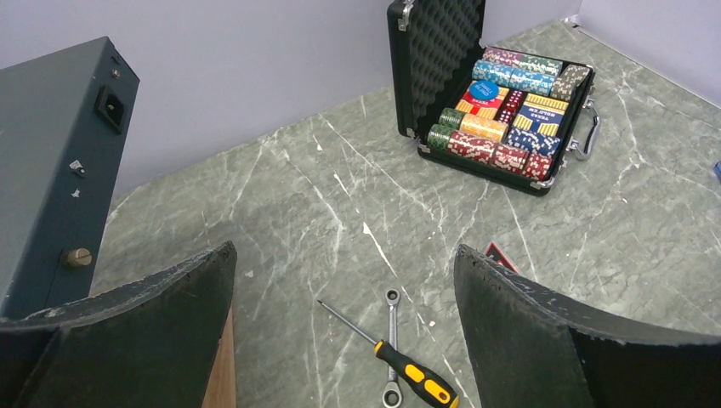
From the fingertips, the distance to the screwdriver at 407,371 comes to 302 millimetres.
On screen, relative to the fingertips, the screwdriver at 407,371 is lower.
